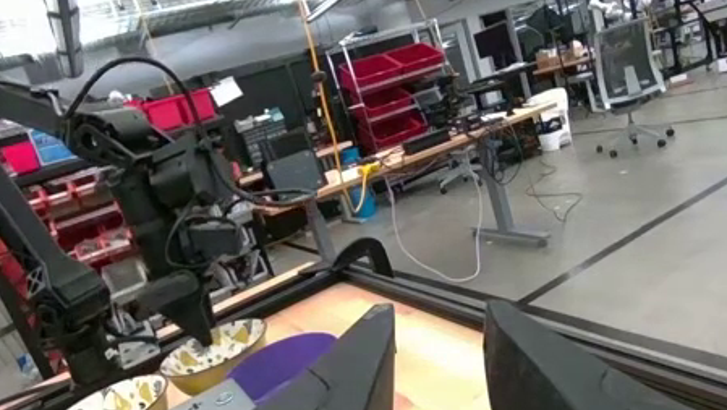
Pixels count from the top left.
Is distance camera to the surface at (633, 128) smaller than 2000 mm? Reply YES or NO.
NO.
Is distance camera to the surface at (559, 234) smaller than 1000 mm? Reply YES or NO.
NO.
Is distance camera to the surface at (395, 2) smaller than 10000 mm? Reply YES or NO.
YES.
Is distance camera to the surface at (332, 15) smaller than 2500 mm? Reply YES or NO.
NO.
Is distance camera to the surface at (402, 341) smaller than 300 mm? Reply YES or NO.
NO.
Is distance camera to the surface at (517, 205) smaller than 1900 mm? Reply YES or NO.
NO.
